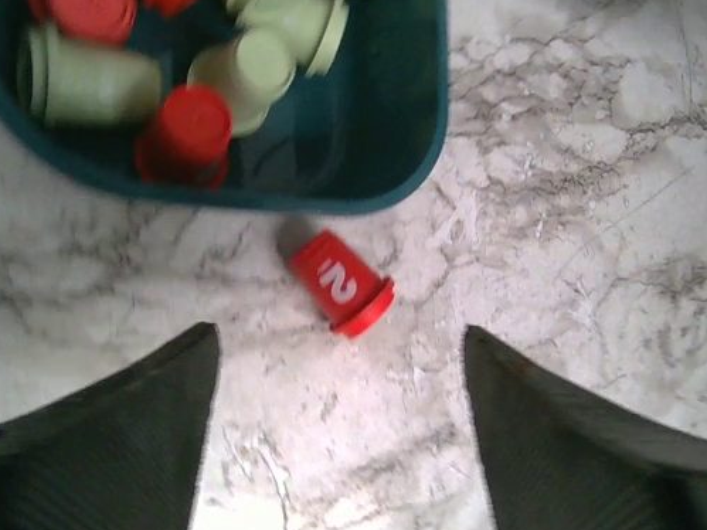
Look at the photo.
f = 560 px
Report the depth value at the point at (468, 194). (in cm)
Approx. 31.3 centimeters.
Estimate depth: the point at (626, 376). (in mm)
Approx. 375 millimeters.
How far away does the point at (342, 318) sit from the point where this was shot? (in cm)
Approx. 23.9 centimeters.
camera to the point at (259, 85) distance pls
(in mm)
Approx. 204 millimeters.
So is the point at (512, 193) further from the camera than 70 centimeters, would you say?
No.
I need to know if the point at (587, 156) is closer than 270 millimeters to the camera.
No.
